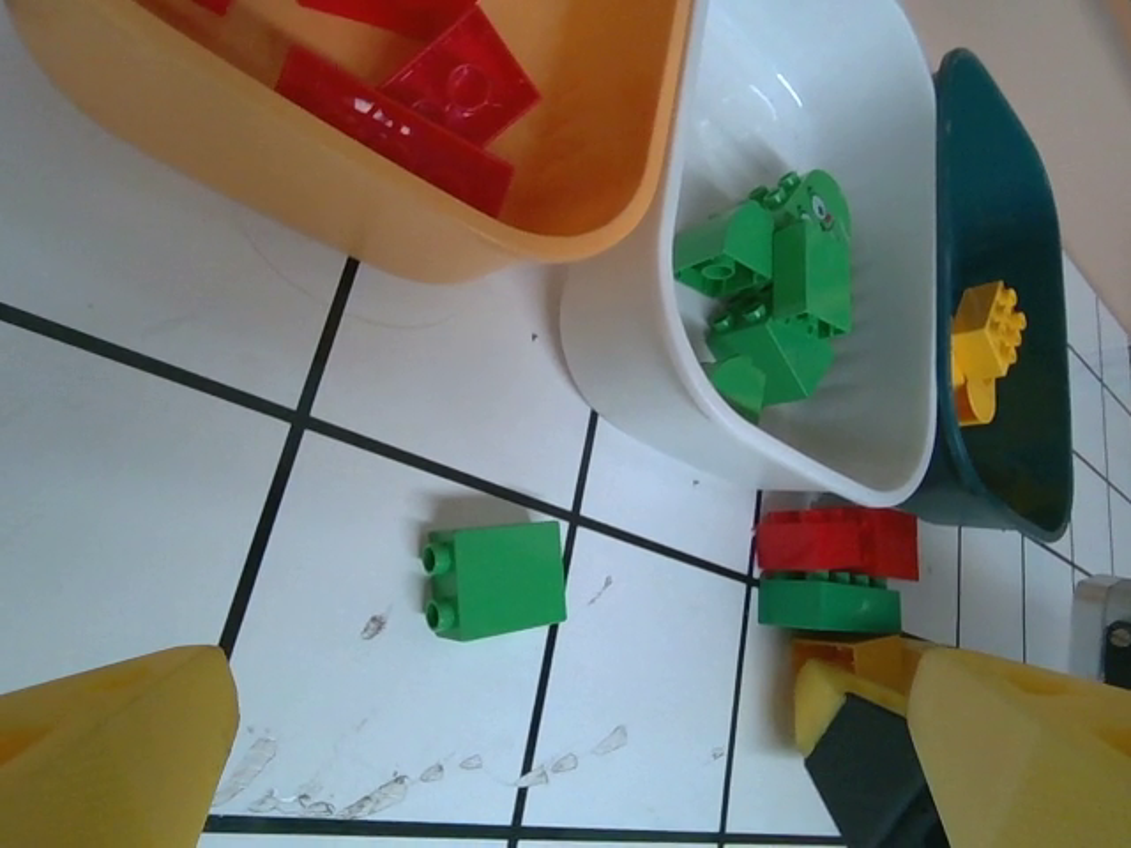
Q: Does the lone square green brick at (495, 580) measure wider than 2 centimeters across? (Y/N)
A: Y.
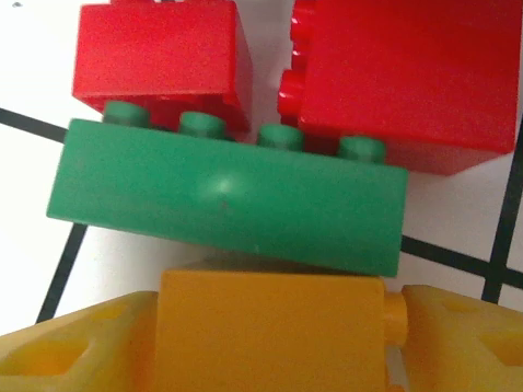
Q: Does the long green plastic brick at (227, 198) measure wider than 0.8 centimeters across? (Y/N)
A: Y.
